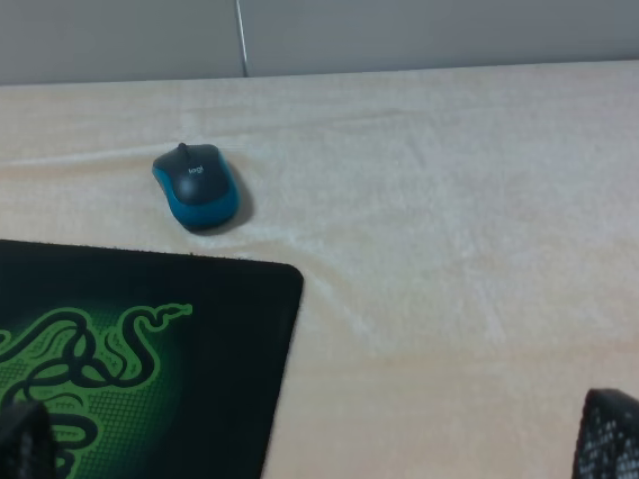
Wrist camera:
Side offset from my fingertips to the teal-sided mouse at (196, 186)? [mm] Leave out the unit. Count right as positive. -72
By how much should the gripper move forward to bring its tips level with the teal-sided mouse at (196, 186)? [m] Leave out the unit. 0.395
